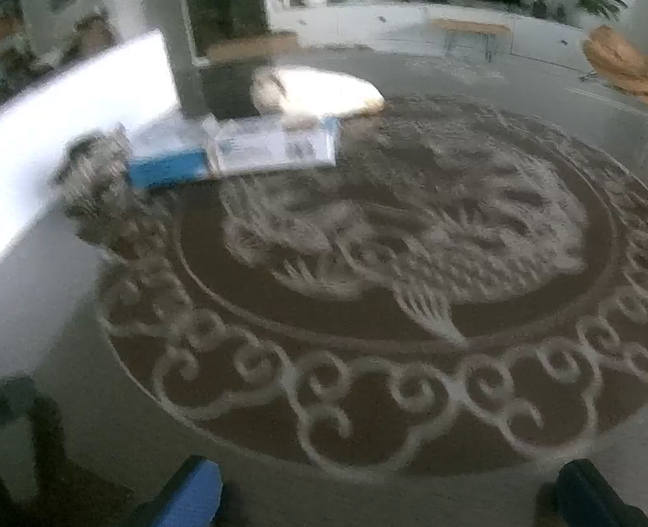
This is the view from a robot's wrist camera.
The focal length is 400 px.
estimated depth of the spot at pixel (624, 359): 0.12 metres
depth of the spot at pixel (273, 157): 0.25 metres
depth to the spot at pixel (494, 507): 0.09 metres
spatial distance the spot at pixel (273, 157) to the spot at pixel (494, 507): 0.22 metres
the spot at pixel (205, 23) camera depth: 2.94 metres
